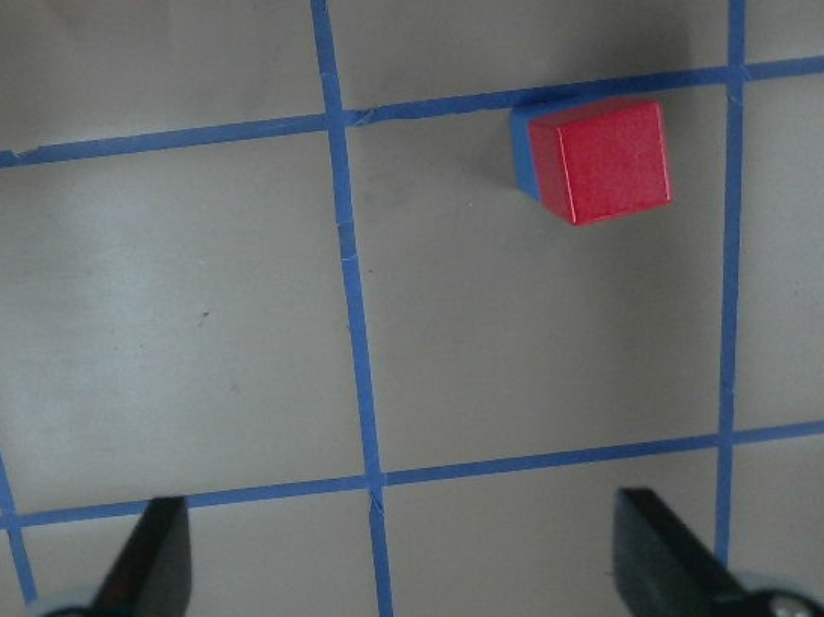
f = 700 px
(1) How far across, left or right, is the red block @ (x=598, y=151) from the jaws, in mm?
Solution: 102 millimetres to the right.
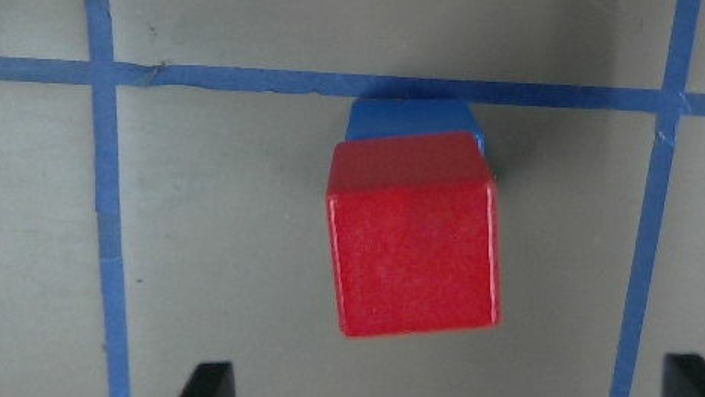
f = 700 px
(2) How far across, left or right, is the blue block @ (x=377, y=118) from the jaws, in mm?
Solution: 18 millimetres to the left.
